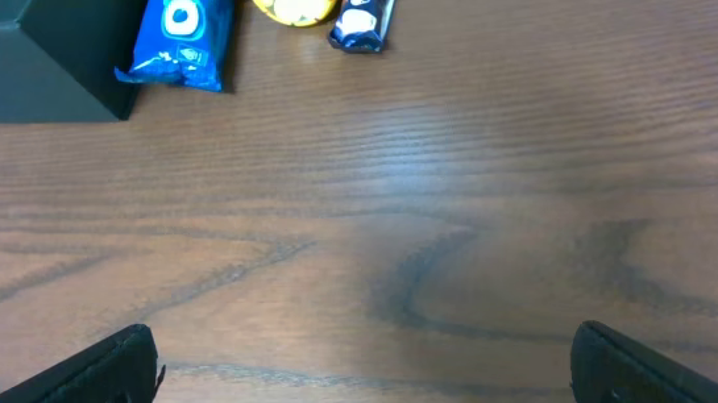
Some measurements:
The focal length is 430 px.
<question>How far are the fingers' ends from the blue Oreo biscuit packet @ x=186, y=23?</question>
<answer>Approximately 233 millimeters.</answer>
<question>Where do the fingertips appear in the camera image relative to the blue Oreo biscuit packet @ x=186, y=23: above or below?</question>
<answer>Below.</answer>
